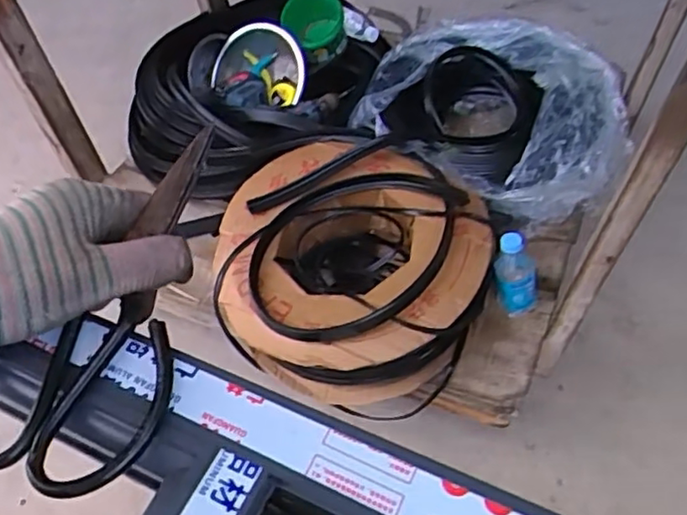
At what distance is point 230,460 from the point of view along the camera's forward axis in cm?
31.0

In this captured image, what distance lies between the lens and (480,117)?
1349 millimetres

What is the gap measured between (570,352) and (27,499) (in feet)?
3.44

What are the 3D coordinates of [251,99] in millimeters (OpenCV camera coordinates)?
(-183, -314, 1302)

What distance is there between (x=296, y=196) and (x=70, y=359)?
2.611 ft

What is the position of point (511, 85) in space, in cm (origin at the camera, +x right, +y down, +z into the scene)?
(32.0, -32.8, 124.7)

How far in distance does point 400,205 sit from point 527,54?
45.1 cm

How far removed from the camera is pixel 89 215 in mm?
350

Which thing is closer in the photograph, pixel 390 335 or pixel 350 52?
pixel 390 335

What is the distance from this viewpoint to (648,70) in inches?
45.93

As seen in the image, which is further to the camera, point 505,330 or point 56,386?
point 505,330

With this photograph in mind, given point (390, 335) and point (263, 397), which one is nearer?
point (263, 397)

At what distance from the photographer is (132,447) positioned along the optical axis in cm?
31.4

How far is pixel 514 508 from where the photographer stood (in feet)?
0.94

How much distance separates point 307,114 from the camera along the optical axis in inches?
47.91

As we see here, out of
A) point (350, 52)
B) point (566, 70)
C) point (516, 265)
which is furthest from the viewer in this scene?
point (350, 52)

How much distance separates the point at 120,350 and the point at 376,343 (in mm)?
617

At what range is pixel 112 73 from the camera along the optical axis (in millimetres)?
1872

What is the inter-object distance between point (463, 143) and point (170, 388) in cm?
93.9

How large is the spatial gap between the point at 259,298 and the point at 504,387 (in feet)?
1.30

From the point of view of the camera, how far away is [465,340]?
3.382 ft

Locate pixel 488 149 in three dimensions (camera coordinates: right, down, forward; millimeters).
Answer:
(257, -192, 1164)

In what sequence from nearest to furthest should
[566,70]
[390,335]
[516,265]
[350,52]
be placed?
[390,335]
[516,265]
[566,70]
[350,52]
